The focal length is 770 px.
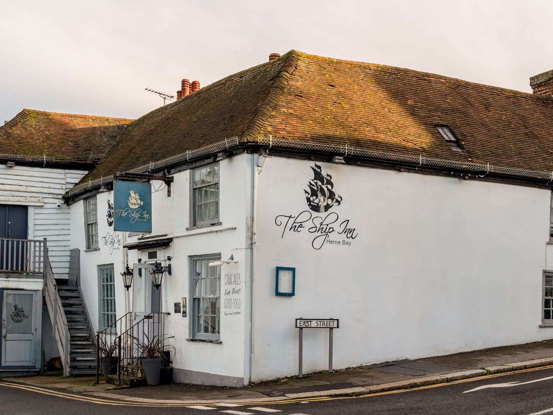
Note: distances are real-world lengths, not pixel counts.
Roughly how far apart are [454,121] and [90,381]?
37.7 ft

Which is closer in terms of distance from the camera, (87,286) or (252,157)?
(252,157)

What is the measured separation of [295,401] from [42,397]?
6.34m

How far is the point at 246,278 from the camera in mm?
15668

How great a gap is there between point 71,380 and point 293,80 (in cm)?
975

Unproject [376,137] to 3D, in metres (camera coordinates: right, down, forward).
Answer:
(2.28, -1.59, 17.66)

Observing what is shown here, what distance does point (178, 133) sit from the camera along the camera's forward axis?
20.6 meters

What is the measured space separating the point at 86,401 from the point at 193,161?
5.76 meters

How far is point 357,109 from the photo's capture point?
18741 mm

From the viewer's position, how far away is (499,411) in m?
10.9

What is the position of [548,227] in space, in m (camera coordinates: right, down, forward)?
(6.84, 0.51, 19.53)

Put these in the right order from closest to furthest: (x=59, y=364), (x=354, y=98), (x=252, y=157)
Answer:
(x=252, y=157) → (x=354, y=98) → (x=59, y=364)

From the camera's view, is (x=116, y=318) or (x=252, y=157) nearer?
(x=252, y=157)

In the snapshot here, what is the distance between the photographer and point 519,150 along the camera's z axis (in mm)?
20073

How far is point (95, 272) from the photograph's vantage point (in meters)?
22.7

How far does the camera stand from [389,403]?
1233 centimetres

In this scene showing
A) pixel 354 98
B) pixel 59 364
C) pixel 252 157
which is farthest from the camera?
pixel 59 364

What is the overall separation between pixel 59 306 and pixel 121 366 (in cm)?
455

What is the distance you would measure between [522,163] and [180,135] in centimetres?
877

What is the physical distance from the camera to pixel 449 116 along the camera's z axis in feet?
67.2

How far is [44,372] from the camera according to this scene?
75.3 feet

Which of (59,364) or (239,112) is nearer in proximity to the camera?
(239,112)

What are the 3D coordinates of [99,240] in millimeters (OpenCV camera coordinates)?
(-5179, 968, 22548)
